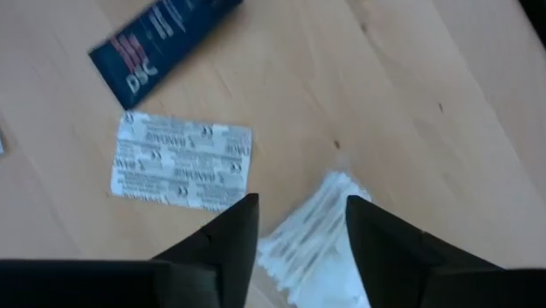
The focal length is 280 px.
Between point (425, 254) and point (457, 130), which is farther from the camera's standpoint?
point (457, 130)

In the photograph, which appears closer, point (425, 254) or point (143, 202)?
point (425, 254)

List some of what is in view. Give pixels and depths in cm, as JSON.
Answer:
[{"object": "small blister packet", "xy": [183, 163], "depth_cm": 18.5}, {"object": "dark blue tube", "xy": [164, 33], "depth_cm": 16.6}]

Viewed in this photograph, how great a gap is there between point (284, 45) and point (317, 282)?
0.483 feet

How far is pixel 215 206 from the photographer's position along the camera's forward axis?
18.4 centimetres

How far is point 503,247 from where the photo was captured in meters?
0.178

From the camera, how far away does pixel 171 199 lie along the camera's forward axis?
186 mm

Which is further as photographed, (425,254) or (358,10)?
(358,10)

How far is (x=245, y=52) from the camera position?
18.4cm

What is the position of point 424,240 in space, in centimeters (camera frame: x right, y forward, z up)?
(3.7, 6.9, -2.1)

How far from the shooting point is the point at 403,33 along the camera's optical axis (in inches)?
7.07

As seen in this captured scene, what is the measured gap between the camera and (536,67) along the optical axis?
177 mm

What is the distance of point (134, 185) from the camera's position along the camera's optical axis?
187 millimetres

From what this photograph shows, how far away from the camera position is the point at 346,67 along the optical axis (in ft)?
0.595

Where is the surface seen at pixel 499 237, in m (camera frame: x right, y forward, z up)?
(0.146, 0.178, -0.054)

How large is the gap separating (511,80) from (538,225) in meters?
0.094

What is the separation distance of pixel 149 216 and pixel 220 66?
0.110 m

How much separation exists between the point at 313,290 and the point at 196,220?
85 millimetres
